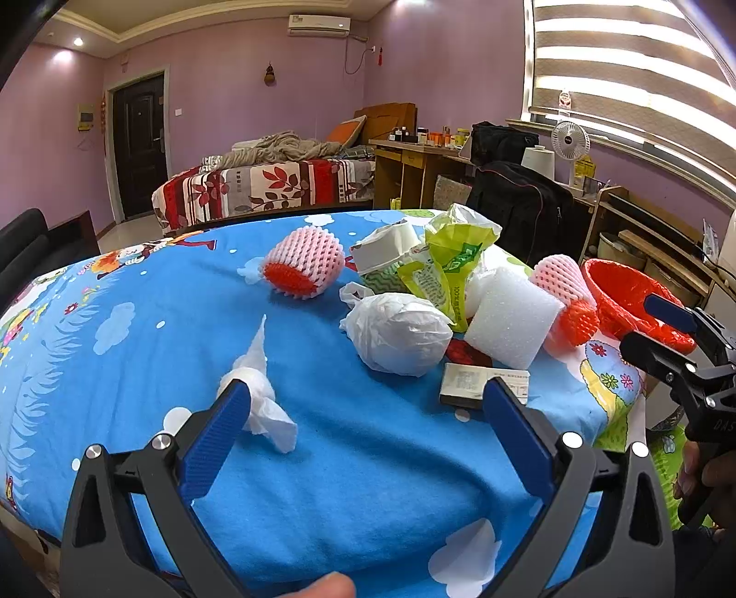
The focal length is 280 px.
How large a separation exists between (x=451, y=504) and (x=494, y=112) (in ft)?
6.13

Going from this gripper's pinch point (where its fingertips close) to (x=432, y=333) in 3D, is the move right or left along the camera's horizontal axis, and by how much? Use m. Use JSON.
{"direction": "right", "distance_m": 0.044}

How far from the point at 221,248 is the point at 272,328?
10.02 inches

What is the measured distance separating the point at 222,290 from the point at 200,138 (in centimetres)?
369.7

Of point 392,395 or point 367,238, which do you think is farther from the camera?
point 367,238

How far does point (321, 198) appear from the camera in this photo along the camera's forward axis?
7.267 feet

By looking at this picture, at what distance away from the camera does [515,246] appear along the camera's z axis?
0.89 m

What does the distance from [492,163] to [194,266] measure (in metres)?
1.06

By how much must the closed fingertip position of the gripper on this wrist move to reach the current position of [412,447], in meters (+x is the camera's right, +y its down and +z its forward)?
(0.029, 0.059, 0.033)

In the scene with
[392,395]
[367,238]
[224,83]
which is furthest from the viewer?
[224,83]

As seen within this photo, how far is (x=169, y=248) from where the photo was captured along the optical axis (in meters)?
0.44

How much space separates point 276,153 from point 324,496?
2970 mm

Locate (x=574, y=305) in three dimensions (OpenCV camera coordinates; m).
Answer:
(0.210, 0.003, 0.231)

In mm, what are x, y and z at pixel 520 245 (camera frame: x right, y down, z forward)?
(535, -197, 875)

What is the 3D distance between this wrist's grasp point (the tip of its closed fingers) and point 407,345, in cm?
6.3

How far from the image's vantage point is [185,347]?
0.24 meters

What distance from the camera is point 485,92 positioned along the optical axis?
4.288ft

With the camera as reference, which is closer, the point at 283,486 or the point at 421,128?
the point at 283,486

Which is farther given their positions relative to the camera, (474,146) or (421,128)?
(421,128)

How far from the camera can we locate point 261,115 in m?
2.82

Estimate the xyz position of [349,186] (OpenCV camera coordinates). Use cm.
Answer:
(-14.5, -97.3, 223.4)

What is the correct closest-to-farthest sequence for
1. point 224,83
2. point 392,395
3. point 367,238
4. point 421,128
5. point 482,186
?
point 392,395 < point 367,238 < point 482,186 < point 421,128 < point 224,83

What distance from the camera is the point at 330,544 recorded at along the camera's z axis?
0.11 metres

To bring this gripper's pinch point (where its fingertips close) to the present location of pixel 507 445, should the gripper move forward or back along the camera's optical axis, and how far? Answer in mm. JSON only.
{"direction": "back", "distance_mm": 48}

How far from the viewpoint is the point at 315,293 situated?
289mm

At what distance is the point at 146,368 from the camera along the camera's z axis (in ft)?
0.68

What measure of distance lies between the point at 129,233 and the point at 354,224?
133.99 inches
